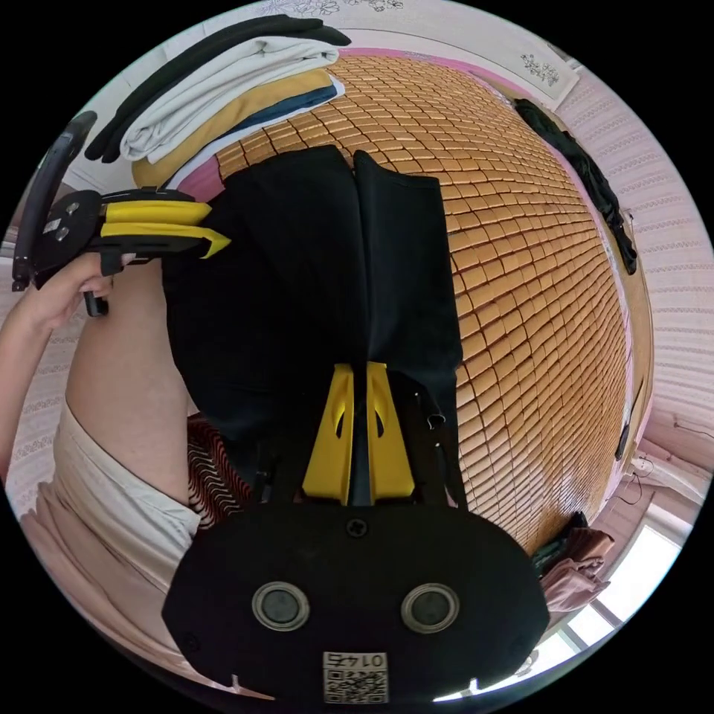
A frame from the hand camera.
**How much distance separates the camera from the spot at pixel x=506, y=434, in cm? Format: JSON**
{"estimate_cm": 21.1}

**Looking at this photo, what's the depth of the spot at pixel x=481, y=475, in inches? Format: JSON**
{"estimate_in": 8.4}

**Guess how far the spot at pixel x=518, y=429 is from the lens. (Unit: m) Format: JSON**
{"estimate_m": 0.215}

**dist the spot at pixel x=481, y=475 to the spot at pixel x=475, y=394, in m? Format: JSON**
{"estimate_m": 0.114}

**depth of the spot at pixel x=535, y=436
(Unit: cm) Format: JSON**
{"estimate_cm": 22.3}

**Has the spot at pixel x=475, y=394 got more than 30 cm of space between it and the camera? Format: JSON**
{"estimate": false}

